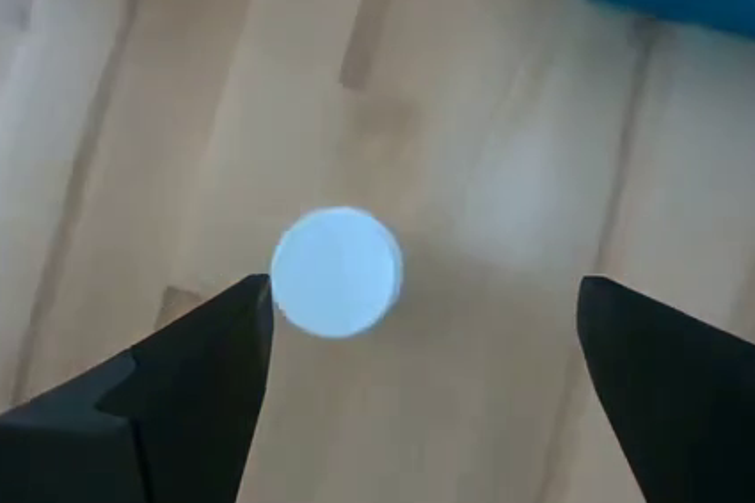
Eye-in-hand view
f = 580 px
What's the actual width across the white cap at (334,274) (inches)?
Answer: 1.5 inches, roughly.
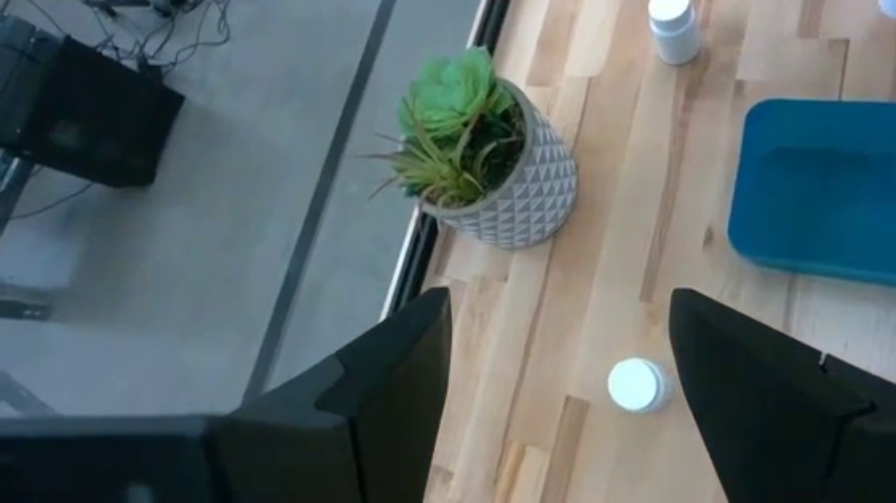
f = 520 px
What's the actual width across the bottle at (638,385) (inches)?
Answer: 1.7 inches, roughly.
